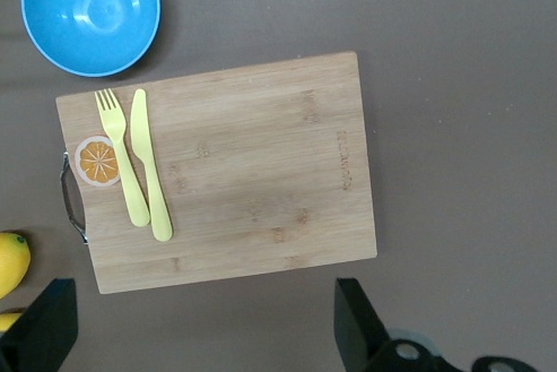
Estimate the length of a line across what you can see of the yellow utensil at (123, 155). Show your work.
Real span: about 15.7 cm
Edges: (104, 89), (144, 224)
Apparent span = sqrt((144 - 104)^2 + (224 - 89)^2) = 141 px
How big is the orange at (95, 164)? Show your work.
Real span: about 5.6 cm
Edges: (89, 137), (101, 185)
Apparent span = sqrt((101 - 89)^2 + (185 - 137)^2) = 49 px
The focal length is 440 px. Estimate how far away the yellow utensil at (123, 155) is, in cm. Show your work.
Depth = focal length * real span / apparent span = 440 * 15.7 / 141 = 49.0 cm
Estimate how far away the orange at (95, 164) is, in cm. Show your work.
Depth = focal length * real span / apparent span = 440 * 5.6 / 49 = 50.3 cm
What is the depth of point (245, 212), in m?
0.496
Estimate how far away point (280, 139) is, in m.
0.481
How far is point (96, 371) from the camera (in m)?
0.546
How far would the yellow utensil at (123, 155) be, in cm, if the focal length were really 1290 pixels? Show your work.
Depth = focal length * real span / apparent span = 1290 * 15.7 / 141 = 143.6 cm
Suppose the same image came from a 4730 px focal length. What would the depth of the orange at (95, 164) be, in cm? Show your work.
Depth = focal length * real span / apparent span = 4730 * 5.6 / 49 = 540.6 cm
